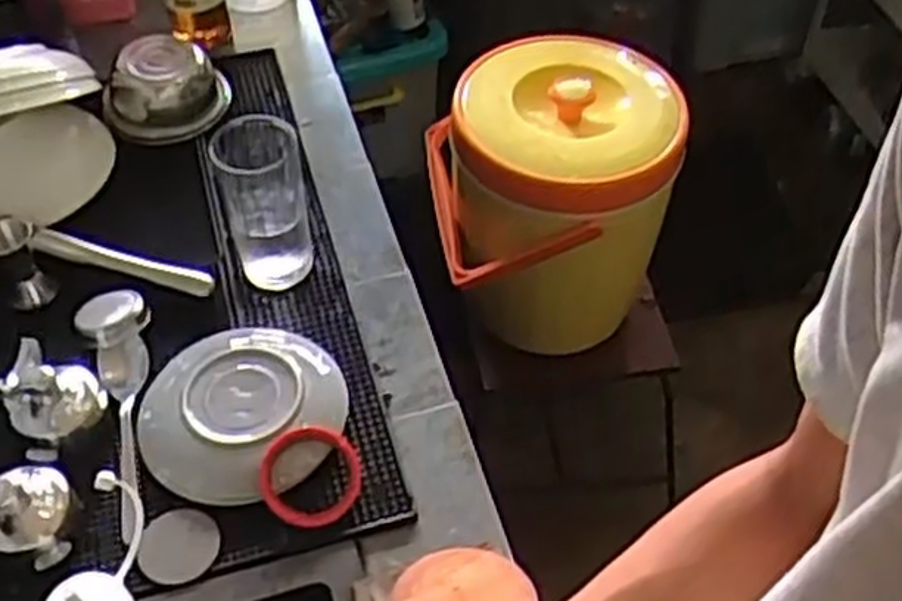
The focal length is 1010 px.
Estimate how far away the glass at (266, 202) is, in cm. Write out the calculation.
Opposite edges: (244, 114), (294, 286)
Real span ≈ 15.3 cm
Span in the image = √((294 − 244)² + (286 − 114)²) = 179 px
Distance = focal length × real span / span in the image = 1010 × 15.3 / 179 = 86.3 cm
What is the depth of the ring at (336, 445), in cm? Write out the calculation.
Opposite edges: (259, 476), (363, 476)
Real span ≈ 7.7 cm
Span in the image = 363 − 259 = 104 px
Distance = focal length × real span / span in the image = 1010 × 7.7 / 104 = 74.8 cm
